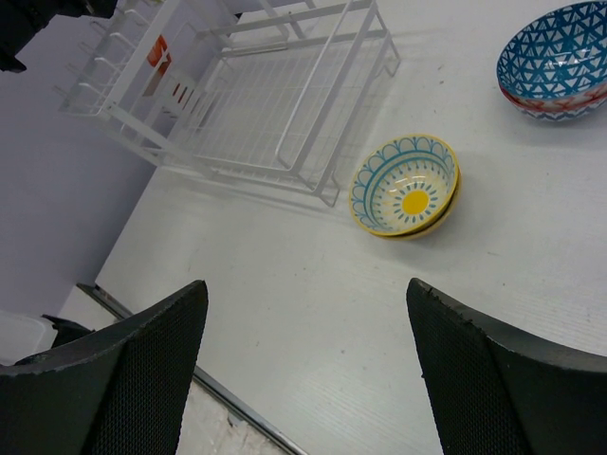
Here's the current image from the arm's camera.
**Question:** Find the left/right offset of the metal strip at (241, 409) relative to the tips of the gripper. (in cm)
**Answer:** 8.6 cm left.

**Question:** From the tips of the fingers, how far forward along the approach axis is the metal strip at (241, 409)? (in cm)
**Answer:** Roughly 4.5 cm.

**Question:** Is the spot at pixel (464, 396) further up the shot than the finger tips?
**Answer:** No.

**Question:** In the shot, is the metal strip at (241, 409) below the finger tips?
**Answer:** Yes.

